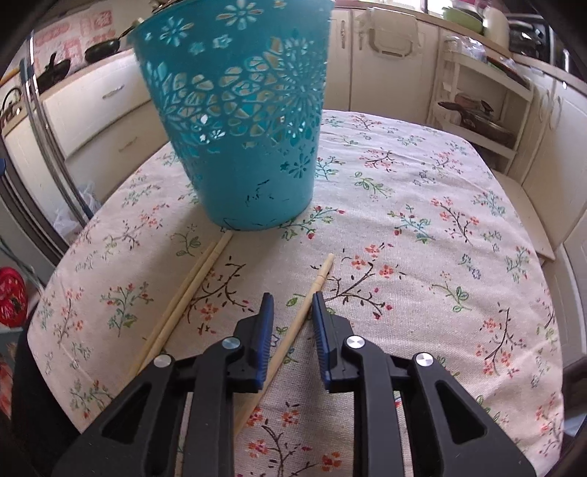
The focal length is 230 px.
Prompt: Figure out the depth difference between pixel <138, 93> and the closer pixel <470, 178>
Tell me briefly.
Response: Looks like 0.600 m.

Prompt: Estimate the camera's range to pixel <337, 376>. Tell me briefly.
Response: 0.067 m.

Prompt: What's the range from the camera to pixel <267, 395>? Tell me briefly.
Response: 0.096 m.

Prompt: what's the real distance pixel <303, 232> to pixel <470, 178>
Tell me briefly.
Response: Best guess: 0.224 m.

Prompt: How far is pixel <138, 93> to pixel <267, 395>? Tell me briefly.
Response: Estimated: 1.433 m.

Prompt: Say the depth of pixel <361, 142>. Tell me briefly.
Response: Looks like 0.256 m.

